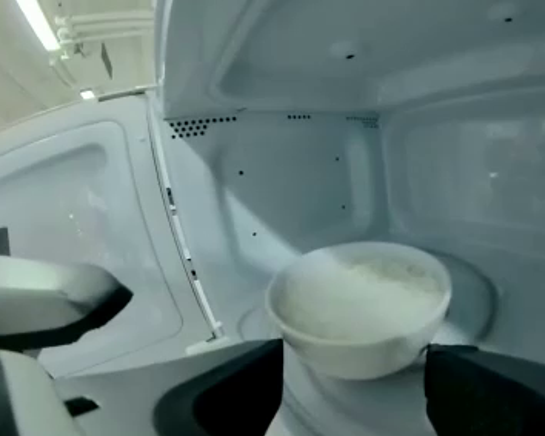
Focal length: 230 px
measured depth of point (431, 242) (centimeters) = 22.3
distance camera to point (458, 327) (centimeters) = 11.1
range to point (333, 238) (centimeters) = 27.9
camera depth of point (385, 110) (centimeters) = 24.3
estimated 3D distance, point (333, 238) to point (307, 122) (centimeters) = 13.8
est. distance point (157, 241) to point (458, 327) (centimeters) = 24.2
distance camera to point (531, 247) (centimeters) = 12.1
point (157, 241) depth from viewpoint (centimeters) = 20.4
